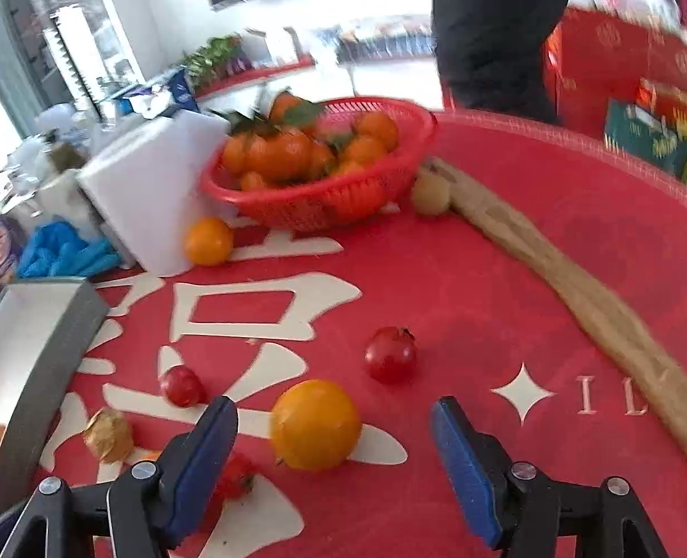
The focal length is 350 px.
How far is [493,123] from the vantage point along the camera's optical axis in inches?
11.99

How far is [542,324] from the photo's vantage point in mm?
148

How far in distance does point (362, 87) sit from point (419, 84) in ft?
0.775

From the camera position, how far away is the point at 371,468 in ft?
0.397

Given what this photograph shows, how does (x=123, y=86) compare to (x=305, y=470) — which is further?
(x=123, y=86)

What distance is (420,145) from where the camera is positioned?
0.186 m

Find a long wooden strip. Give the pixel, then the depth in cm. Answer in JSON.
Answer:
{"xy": [588, 308], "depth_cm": 13.8}

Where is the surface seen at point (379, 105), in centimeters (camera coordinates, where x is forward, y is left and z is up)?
(26.0, -3.0, 14.3)

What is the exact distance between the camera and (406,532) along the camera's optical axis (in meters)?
0.100

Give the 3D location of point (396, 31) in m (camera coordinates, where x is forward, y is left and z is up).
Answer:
(1.095, -0.211, 0.972)

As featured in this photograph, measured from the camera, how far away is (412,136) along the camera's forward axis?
236mm

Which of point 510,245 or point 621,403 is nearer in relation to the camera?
point 621,403

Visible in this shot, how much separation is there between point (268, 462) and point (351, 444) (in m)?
0.041

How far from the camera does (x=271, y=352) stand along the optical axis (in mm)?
170

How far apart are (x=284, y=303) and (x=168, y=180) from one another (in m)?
0.114

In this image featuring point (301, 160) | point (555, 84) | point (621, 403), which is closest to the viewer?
point (621, 403)

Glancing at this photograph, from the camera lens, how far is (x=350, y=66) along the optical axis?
47.61 inches

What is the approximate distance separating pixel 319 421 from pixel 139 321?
0.545ft
